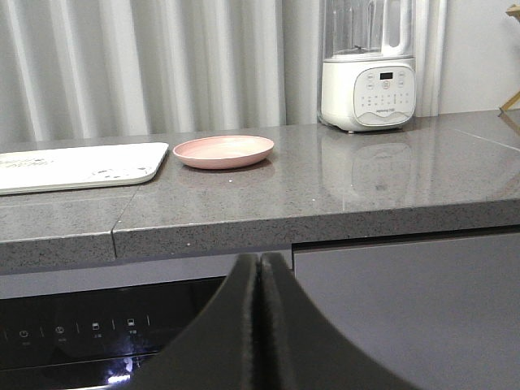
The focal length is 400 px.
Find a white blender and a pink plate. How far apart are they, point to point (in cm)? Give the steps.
White blender: at (369, 62), depth ≈ 90.6 cm
Pink plate: at (244, 145), depth ≈ 85.7 cm
Difference in the image plane ≈ 33.5 cm
Depth difference = 90.6 - 85.7 = 4.9 cm
Distance = √(difference in the image plane² + depth difference²) = √(33.5² + 4.9²) = 33.9 cm
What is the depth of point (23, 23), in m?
1.013
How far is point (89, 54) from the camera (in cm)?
106.0
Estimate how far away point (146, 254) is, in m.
0.523
